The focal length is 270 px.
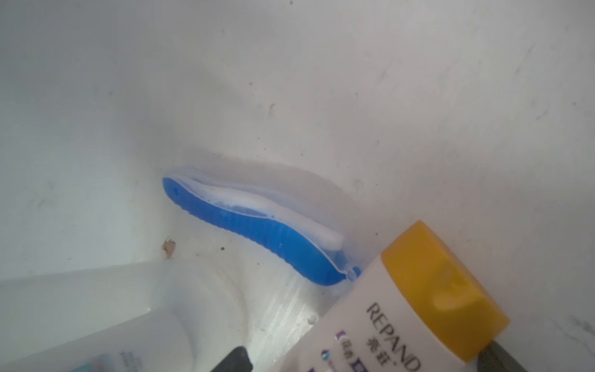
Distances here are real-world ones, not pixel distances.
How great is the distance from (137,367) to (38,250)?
149 millimetres

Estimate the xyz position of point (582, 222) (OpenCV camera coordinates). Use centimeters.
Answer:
(9.2, 1.0, 7.0)

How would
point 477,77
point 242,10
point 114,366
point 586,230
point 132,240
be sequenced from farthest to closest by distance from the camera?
point 132,240 → point 242,10 → point 114,366 → point 477,77 → point 586,230

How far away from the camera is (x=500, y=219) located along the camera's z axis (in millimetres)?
82

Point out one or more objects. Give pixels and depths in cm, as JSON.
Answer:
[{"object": "blue toothbrush", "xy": [258, 230], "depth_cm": 11.7}]

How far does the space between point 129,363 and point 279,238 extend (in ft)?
0.27

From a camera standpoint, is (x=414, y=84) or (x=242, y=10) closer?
(x=414, y=84)

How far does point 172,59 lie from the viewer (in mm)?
172

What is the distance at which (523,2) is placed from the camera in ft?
0.28

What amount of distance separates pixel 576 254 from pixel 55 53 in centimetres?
32.0

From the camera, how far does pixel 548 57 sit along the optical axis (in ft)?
0.26

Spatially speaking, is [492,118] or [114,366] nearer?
[492,118]

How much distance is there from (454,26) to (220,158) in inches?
4.68

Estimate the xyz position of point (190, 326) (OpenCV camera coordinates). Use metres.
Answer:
(-0.055, 0.070, 0.149)

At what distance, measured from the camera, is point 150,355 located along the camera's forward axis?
0.13m

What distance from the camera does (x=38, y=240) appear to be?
22.5 centimetres

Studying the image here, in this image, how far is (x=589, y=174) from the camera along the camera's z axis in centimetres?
7.0

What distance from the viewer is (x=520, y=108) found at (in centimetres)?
8.2
